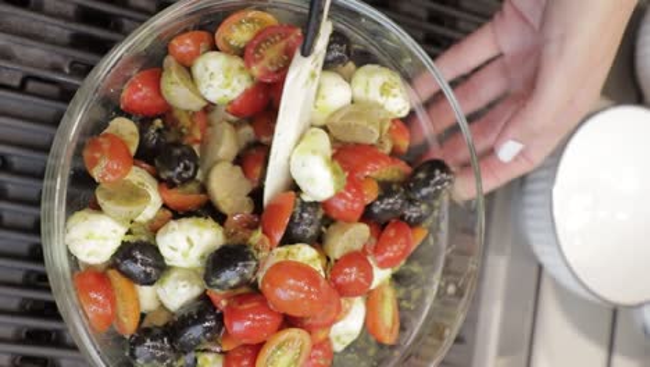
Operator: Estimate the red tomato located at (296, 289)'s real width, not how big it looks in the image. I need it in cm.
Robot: 2.3 cm
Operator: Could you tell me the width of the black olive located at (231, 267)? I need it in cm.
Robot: 1.9 cm
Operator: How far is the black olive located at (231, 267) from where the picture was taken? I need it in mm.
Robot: 486 mm
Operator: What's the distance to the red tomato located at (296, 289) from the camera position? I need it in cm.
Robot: 49.4 cm
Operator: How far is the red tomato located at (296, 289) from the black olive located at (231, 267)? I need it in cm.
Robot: 3.1 cm
